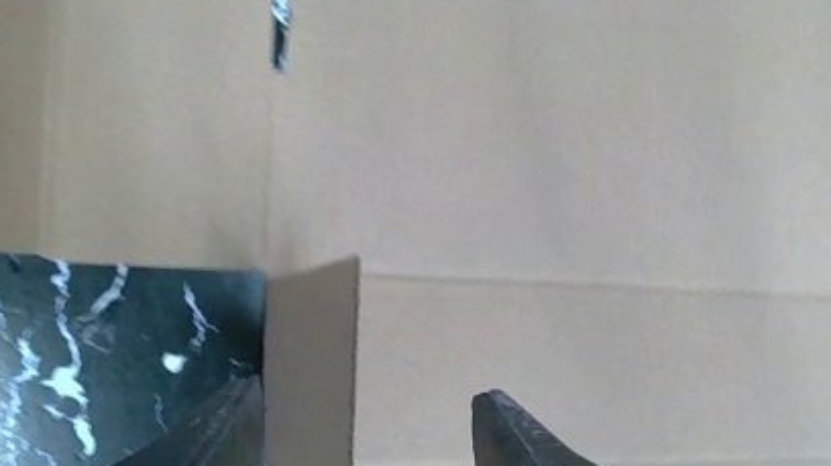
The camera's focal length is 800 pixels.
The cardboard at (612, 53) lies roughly 17.5 cm from the fingertips.
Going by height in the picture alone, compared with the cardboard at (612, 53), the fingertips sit lower.
